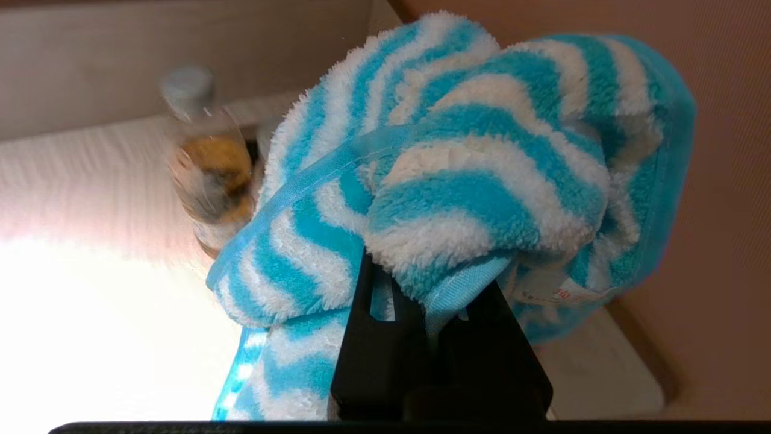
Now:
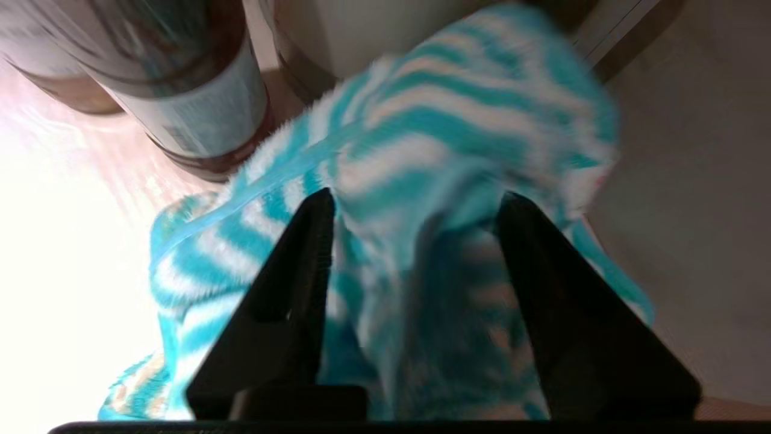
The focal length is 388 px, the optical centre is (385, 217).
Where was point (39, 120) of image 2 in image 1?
[189, 258]
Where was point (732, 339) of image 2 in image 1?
[571, 381]
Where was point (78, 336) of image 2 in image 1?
[212, 385]
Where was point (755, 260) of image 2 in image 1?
[567, 337]
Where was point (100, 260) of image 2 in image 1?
[224, 341]
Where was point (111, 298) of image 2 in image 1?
[230, 363]
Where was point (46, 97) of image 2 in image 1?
[193, 245]
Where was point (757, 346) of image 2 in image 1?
[580, 383]
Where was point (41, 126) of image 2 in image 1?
[190, 262]
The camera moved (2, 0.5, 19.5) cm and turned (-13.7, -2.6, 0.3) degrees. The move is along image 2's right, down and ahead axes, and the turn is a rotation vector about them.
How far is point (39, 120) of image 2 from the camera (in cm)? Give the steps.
Match in image 1: (189, 258)
Lens distortion: small
With the camera's turn undone = (189, 258) rotated by (13.7, 2.6, -0.3) degrees = (210, 166)
Disparity in x = 210 - 39 = 171 px
Pixels from centre = 210 - 385 = -175 px
Depth = (focal length × move right - pixels from centre × move ahead) / disparity = (388 × 2 - (-175) × 19.5) / 171 = (776 - (-3412.5)) / 171 = 4188.5 / 171 = 24.5 cm
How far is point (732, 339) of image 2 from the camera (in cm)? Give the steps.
Match in image 1: (571, 381)
Lens distortion: small
With the camera's turn undone = (571, 381) rotated by (13.7, 2.6, -0.3) degrees = (580, 281)
Disparity in x = 580 - 732 = -152 px
Pixels from centre = 580 - 385 = 195 px
Depth = (focal length × move right - pixels from centre × move ahead) / disparity = (388 × 2 - 195 × 19.5) / (-152) = (776 - 3802.5) / (-152) = -3026.5 / (-152) = 19.9 cm
